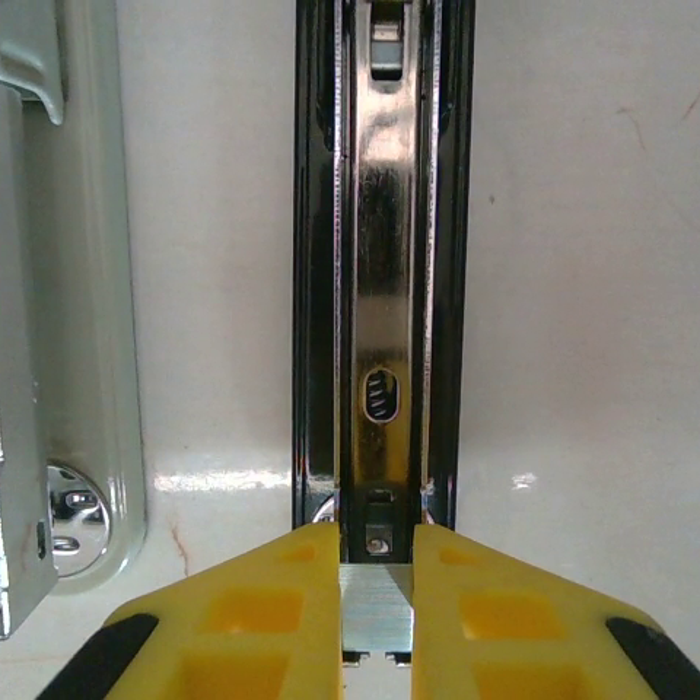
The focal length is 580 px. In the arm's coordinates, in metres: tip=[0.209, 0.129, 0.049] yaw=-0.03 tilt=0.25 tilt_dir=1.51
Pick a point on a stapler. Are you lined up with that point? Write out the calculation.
Stapler: at (378, 292)
Spot straight below the gripper: (379, 536)
Gap right in the image ≈ 0.000 m
Gap up in the image ≈ 0.042 m
Image right, in the arm's axes = (cos(yaw), sin(yaw)) = (cos(-0.03), sin(-0.03)) = (1.000, -0.030)
Image up, in the arm's axes = (-sin(yaw), cos(yaw)) = (0.030, 1.000)
Move = gap right × image right + gap up × image up = 0.000 × (1.000, -0.030) + 0.042 × (0.030, 1.000) = (0.001, 0.042) m
Goal = tip + move = (0.209, 0.129) + (0.001, 0.042) = (0.210, 0.171) m
Length of the move = √(0.001² + 0.042²) = 0.042 m
Lined up (within 0.02 m)? 0.042 ≥ 0.02, so no
